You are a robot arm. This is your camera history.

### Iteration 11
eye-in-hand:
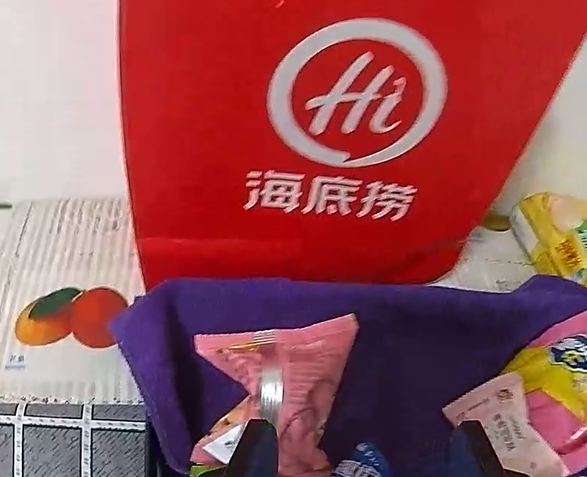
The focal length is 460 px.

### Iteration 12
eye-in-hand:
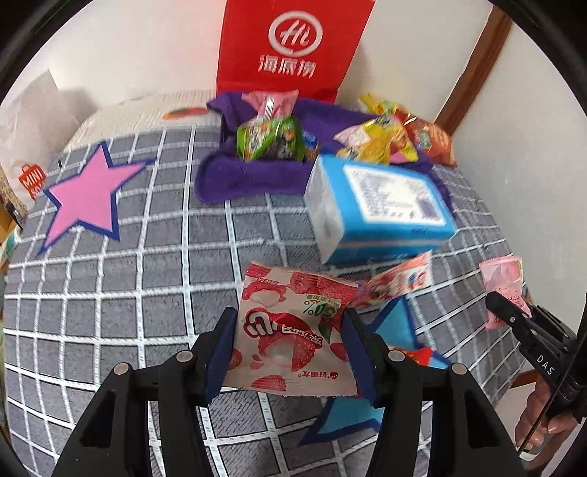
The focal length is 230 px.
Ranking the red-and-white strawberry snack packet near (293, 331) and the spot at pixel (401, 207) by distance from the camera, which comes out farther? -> spot at pixel (401, 207)
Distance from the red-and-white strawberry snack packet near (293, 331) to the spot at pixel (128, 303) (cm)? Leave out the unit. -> 13.6
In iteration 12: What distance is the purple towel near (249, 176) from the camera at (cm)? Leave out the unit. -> 20.6
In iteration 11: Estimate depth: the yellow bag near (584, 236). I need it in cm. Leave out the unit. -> 35.0
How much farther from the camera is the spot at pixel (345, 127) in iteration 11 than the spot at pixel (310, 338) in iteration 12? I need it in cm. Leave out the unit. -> 12.1
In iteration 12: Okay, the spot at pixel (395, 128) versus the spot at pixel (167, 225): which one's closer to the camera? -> spot at pixel (167, 225)
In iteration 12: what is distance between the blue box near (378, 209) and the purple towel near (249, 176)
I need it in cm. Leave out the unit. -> 12.2
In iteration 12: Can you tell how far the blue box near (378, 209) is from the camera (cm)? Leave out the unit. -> 17.8
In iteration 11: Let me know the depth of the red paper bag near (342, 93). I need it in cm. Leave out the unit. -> 21.2
